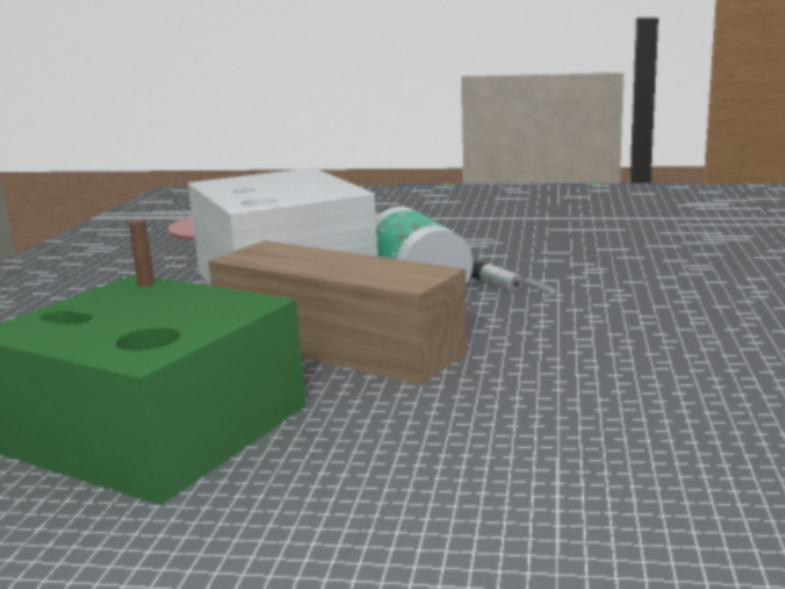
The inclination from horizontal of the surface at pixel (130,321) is 0°.
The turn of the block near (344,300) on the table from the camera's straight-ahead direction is 56°.
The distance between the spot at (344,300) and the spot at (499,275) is 18 cm.
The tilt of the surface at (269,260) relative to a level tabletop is 0°.
